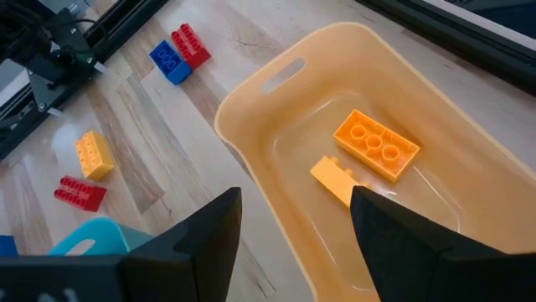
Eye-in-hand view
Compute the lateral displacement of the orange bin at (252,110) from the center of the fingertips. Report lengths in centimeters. 2.8 centimeters left
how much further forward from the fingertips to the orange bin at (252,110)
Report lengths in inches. 5.8 inches
